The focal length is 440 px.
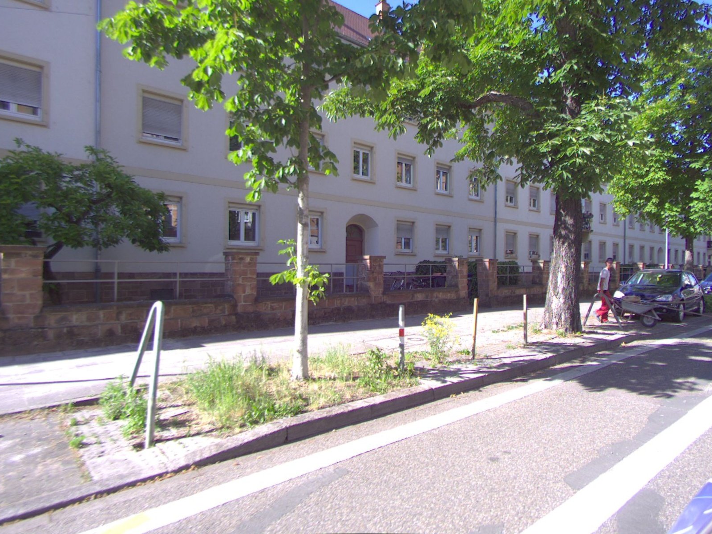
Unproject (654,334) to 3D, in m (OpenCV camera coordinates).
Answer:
(6.73, 1.47, 9.78)

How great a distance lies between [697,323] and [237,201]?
14419mm

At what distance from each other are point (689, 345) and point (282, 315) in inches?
321

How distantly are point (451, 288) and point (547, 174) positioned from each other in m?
5.29

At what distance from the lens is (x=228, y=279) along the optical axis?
30.3 ft

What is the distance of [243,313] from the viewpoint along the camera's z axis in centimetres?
911

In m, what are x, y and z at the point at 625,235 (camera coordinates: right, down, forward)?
(23.13, -2.58, 37.23)

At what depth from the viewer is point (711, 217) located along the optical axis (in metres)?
15.0

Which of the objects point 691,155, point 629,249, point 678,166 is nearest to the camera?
point 691,155

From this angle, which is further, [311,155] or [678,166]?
[678,166]

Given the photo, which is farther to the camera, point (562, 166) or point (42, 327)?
point (562, 166)

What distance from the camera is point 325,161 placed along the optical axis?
5.82 meters

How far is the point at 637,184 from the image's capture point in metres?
18.4

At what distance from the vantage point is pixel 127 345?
758 cm

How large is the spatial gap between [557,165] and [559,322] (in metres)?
3.04

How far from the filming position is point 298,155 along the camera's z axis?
5.19 meters

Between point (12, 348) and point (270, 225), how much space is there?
9.97 m

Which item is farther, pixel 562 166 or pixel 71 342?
pixel 562 166

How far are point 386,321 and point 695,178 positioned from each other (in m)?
13.7

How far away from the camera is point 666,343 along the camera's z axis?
8662mm

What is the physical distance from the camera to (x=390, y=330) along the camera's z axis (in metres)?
9.39

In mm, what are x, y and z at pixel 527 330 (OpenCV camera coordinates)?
(3567, 1270, 9121)

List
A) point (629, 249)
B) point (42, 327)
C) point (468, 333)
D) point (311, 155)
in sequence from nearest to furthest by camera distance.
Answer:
point (311, 155), point (42, 327), point (468, 333), point (629, 249)
